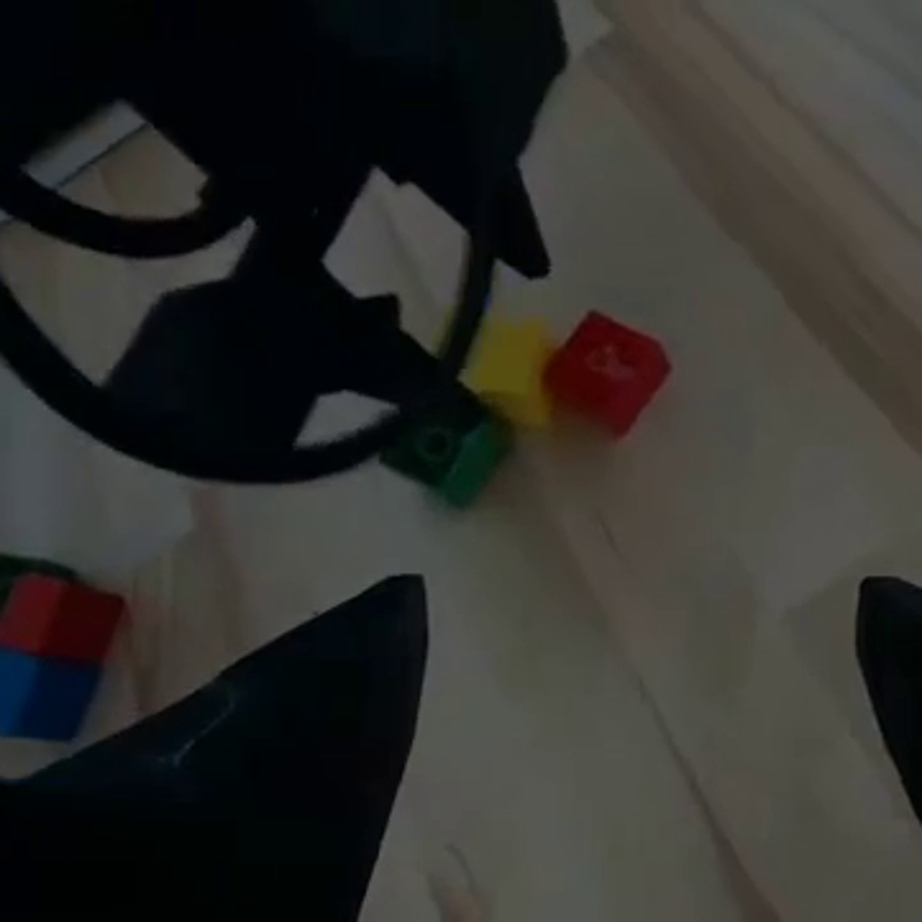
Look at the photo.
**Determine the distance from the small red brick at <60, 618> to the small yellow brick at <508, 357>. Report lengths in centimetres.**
21.0 centimeters.

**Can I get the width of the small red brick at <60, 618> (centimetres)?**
2.9 centimeters.

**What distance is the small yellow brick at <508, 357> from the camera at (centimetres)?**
29.3 centimeters.

